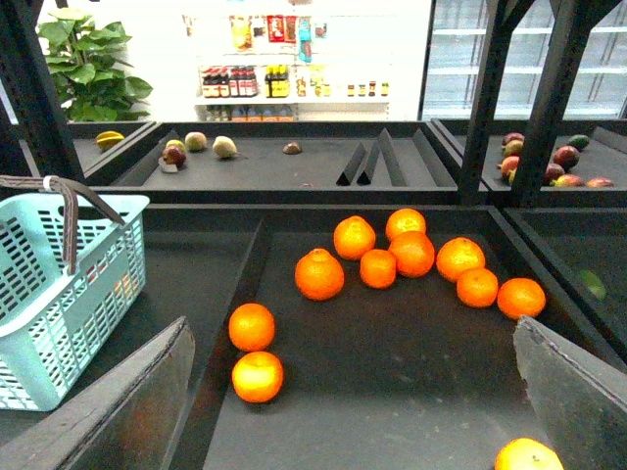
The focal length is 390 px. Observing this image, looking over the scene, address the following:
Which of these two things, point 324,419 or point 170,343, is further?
point 324,419

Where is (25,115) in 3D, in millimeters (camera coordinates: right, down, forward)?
(-649, -281, 871)

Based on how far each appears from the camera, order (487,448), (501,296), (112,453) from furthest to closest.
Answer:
1. (501,296)
2. (487,448)
3. (112,453)

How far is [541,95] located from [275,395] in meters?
0.829

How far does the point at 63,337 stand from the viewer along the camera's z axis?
53.1 centimetres

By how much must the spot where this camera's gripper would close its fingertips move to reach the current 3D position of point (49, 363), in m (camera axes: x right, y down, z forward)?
(-0.356, 0.141, 0.408)

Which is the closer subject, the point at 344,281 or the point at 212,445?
the point at 212,445

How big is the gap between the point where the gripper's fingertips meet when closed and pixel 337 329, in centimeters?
62.4

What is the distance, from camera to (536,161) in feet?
3.012

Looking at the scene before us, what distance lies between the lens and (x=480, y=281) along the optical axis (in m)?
0.719

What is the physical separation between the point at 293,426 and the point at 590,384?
1.734 feet

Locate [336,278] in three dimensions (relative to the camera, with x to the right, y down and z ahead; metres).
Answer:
(0.043, 0.075, 0.753)

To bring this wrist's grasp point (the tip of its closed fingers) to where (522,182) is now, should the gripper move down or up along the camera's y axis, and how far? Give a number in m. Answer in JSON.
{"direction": "up", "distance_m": 0.163}

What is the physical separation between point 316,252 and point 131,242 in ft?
1.140

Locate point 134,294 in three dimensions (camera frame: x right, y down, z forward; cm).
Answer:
(-34.6, 10.6, 75.1)

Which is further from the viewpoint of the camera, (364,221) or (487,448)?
(364,221)

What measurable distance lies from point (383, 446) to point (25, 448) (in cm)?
53.4

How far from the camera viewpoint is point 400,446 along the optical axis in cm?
51.4

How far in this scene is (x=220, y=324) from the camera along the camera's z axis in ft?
2.020

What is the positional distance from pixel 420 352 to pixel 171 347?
0.628 meters

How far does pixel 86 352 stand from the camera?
0.598m

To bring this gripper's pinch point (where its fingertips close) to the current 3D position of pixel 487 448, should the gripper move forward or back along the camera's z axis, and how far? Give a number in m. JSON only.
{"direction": "forward", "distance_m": 0.408}

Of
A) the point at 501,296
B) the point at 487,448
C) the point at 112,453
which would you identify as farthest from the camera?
the point at 501,296

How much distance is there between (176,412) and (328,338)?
0.616 m

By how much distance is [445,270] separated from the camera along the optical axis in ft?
2.609

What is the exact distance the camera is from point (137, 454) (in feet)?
0.252

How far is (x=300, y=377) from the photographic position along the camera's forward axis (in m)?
0.618
